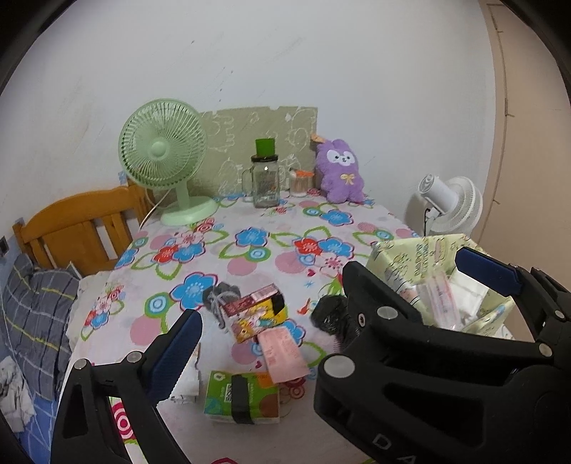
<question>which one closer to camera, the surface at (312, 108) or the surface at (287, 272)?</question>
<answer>The surface at (287, 272) is in front.</answer>
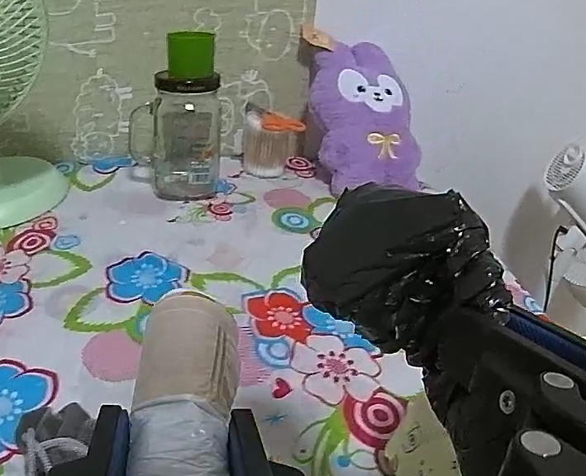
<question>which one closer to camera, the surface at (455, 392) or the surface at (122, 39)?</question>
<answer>The surface at (455, 392) is in front.</answer>
